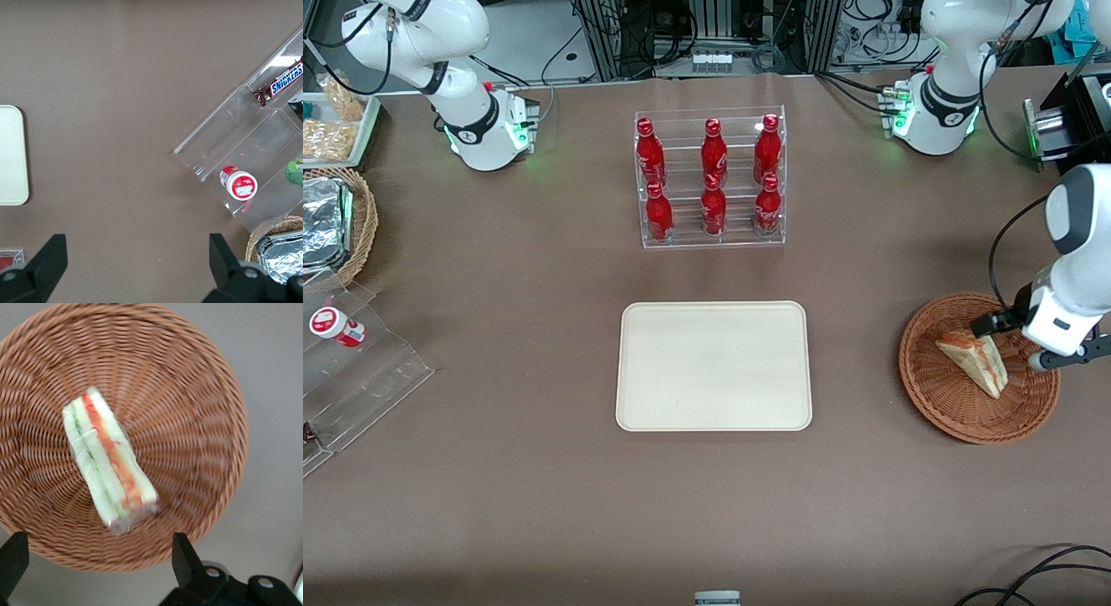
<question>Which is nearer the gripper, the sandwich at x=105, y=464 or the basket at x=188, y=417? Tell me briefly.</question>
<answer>closer: the sandwich</answer>
